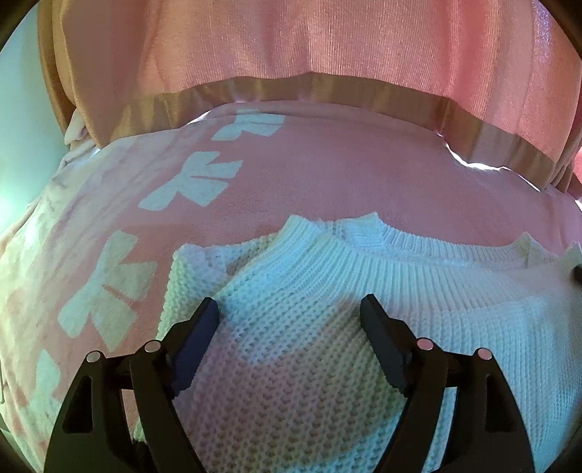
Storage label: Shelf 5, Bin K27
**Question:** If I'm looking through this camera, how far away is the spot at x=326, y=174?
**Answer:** 237 mm.

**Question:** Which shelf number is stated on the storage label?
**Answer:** The storage label states shelf 5.

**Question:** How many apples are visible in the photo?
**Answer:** None

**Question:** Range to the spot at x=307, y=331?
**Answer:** 115 mm.

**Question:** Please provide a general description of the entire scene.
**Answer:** A bulky, pale blue item of ribbed fabric fills the foreground, with black gripper fingers at the lower edge of the view. Behind it is a mauve-pink fabric surface with pale petal-like shapes, bordered by a brownish band. More pink material rises in the background, and a pale teal area is visible at the upper left.

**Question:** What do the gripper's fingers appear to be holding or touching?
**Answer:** Pale blue ribbed fabric

